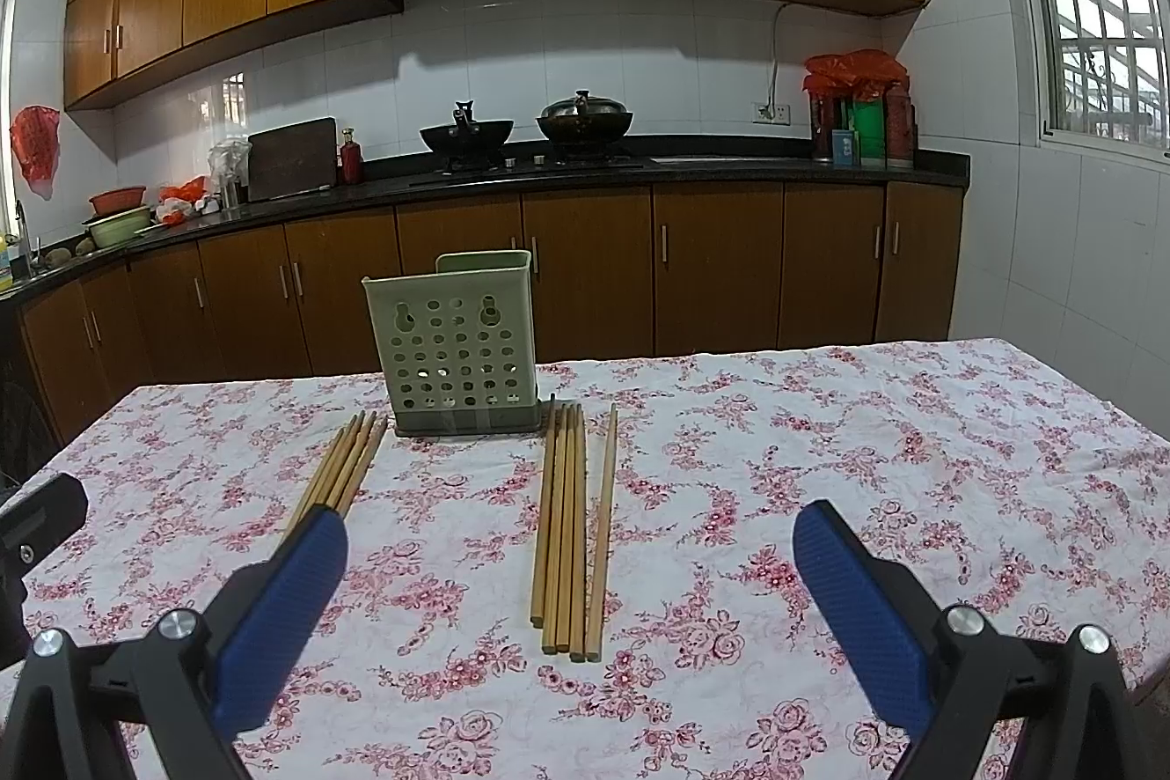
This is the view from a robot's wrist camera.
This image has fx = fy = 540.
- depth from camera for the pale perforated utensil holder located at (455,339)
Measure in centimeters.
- I'd estimate 42.9 centimeters.
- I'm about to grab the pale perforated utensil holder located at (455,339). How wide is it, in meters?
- roughly 0.132 meters
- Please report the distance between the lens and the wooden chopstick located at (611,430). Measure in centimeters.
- 45.5 centimeters.
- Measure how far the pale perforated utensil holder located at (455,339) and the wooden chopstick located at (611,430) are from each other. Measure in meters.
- The distance is about 0.151 meters.
